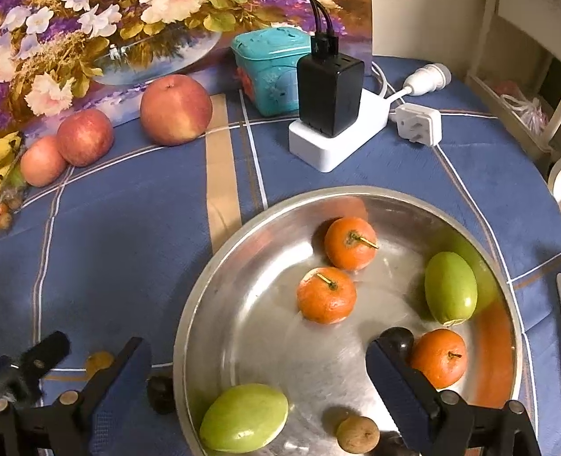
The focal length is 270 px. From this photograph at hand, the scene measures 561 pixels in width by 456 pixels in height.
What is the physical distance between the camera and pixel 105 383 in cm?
6.4

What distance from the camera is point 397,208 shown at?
190 millimetres

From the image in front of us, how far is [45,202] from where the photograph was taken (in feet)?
0.834

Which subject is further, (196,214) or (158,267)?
(196,214)

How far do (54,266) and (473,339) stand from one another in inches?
15.04

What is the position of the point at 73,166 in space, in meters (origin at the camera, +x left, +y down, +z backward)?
(0.272, -0.094, -0.284)

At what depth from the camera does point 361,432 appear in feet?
0.387

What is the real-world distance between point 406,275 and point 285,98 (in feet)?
0.695

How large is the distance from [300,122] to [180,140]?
12.2 centimetres

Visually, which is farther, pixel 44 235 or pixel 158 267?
pixel 44 235

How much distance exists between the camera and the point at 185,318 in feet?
0.487

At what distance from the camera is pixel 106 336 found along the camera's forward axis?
17.0 cm

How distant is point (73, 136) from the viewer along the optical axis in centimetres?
23.9

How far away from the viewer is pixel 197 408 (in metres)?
0.125

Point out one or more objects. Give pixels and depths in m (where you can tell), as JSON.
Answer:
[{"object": "white power strip", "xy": [324, 148], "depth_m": 0.223}, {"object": "flower painting", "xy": [102, 26]}, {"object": "teal box", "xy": [272, 74], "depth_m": 0.242}, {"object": "steel plate", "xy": [214, 279], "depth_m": 0.163}, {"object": "plug", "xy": [418, 123], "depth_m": 0.236}, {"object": "small brown fruit", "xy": [357, 435], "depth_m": 0.117}]

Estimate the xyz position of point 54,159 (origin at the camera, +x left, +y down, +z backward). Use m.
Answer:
(0.285, -0.101, -0.256)

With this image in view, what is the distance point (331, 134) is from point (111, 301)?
0.229 meters

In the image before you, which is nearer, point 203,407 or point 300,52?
point 203,407
